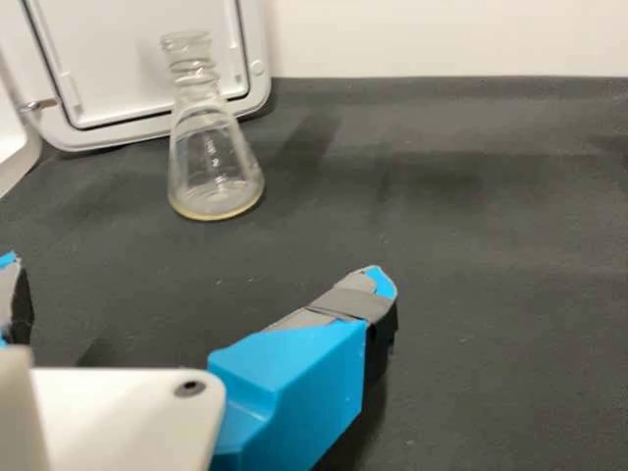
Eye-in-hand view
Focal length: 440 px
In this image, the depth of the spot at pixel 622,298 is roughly 10.2in.
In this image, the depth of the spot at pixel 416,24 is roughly 24.9in.
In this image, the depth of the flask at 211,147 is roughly 13.6in.
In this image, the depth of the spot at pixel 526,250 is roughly 11.9in.
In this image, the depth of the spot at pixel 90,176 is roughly 17.8in.
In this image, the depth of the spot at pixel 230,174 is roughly 14.0in.
